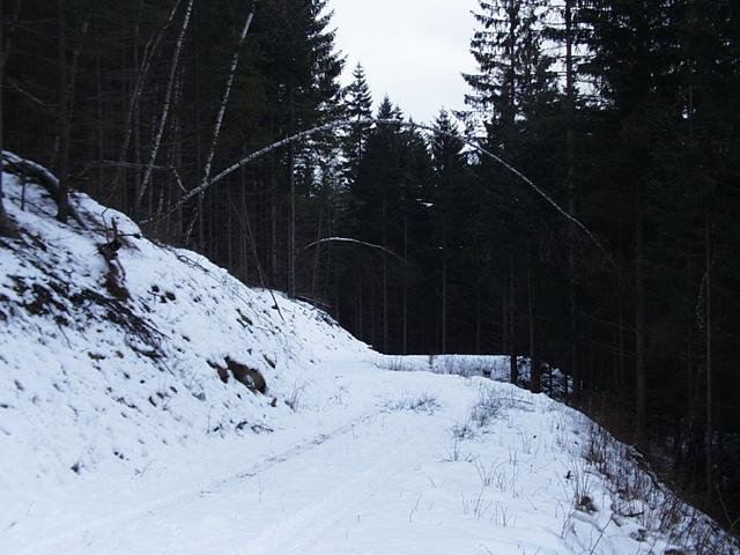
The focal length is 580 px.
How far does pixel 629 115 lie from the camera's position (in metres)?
14.8

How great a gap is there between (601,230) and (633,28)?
586 centimetres

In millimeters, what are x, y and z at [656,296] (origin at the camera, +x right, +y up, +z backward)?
(7469, -498, -15180)

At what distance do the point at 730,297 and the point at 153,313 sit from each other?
11631 millimetres

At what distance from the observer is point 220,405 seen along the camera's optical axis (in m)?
9.34

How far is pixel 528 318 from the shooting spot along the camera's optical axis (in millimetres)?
23875

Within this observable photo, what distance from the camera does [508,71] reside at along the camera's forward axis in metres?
26.1

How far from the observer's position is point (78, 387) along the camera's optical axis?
7285 millimetres

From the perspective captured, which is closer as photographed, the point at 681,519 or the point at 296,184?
the point at 681,519

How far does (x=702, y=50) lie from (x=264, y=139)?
19.0 meters

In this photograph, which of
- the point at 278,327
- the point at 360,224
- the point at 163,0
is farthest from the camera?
the point at 360,224

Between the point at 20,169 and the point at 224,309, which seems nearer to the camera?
the point at 20,169

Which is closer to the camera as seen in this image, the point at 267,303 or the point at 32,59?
the point at 32,59

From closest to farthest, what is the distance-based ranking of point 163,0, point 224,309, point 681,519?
point 681,519
point 224,309
point 163,0

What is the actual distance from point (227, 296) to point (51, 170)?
15.9 ft

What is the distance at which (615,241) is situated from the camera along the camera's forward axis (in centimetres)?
1744

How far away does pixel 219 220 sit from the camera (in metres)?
33.3

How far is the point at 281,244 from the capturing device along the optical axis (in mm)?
39656

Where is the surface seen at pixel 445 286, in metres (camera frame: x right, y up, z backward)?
(5.69, -0.65, -43.69)

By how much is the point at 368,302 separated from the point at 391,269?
6.19m

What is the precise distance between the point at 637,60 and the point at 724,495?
10.7m

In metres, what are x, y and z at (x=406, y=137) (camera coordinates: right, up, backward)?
(3.13, 12.09, -50.03)

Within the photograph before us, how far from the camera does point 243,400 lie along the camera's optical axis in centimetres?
1007
